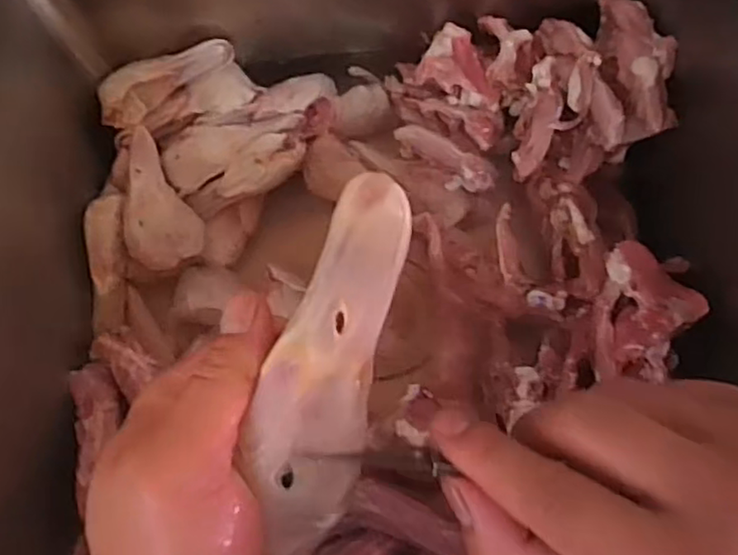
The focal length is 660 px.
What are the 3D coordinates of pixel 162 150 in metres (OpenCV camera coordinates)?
(-0.187, -0.115, 0.607)

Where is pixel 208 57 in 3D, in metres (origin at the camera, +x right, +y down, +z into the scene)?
(-0.147, -0.203, 0.612)

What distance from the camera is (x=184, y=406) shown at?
0.21 meters

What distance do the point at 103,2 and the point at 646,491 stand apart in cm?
65.9

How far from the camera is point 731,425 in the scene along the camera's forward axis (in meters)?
0.19

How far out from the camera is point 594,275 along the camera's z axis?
0.50 m

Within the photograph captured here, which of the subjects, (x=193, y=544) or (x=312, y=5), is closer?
(x=193, y=544)

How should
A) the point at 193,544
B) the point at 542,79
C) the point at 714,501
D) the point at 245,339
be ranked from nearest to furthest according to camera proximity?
the point at 714,501 < the point at 193,544 < the point at 245,339 < the point at 542,79

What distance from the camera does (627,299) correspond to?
47.6cm

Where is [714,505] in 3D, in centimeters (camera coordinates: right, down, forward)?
(9.1, 6.0, 17.3)

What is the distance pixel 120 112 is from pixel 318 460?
1.616 feet

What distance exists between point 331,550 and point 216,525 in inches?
12.35

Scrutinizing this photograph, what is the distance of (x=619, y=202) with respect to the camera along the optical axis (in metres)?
0.56

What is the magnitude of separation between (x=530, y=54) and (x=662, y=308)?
10.28 inches

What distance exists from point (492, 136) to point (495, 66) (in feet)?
0.21

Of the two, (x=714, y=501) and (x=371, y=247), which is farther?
(x=371, y=247)

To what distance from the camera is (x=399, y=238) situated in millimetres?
207

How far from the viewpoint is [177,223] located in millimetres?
579

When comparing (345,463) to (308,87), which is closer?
(345,463)

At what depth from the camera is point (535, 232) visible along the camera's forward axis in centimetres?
59.0

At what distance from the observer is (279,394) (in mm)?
211

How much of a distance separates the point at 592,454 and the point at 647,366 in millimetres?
305

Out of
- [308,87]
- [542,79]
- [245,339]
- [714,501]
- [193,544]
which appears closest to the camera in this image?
[714,501]
